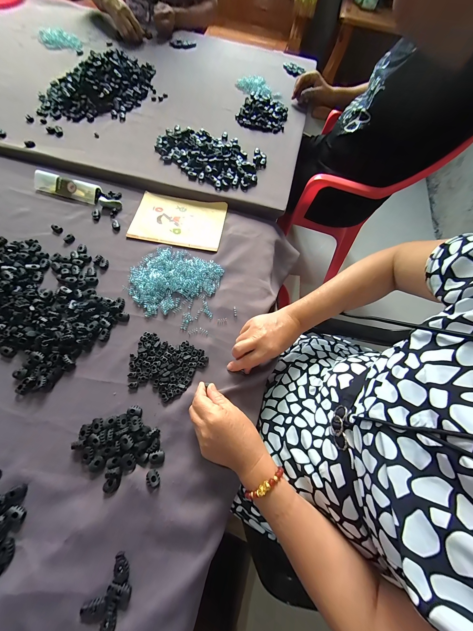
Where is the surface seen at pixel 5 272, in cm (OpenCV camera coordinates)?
(-44.1, -8.3, 43.0)

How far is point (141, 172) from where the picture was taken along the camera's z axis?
574 millimetres

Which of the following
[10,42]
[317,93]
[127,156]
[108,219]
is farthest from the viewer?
[10,42]

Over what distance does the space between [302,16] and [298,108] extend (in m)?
1.180

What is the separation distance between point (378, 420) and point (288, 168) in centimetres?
62.3

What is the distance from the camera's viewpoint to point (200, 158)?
58.1cm

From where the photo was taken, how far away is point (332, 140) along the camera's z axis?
69.9 centimetres

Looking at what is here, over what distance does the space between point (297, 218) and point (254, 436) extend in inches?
31.10

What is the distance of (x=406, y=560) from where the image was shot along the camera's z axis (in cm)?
18.1

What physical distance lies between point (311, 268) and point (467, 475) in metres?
1.083

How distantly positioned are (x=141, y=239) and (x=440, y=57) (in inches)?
28.12

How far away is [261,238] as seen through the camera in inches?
20.99

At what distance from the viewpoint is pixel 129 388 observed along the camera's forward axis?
380mm

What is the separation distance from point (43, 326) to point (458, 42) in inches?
36.17

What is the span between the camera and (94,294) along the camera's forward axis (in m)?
0.444

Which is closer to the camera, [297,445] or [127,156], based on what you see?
[297,445]

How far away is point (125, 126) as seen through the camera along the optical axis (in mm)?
655

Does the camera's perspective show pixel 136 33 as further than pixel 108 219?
Yes

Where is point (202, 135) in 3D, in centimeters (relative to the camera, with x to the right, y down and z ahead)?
(-9.4, -49.9, 62.3)

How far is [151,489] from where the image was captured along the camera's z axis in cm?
32.1

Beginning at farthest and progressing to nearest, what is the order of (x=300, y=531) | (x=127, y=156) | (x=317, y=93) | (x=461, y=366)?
1. (x=317, y=93)
2. (x=127, y=156)
3. (x=300, y=531)
4. (x=461, y=366)

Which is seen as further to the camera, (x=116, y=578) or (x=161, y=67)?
(x=161, y=67)

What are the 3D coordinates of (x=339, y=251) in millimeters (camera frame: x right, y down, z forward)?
(434, -272, 951)
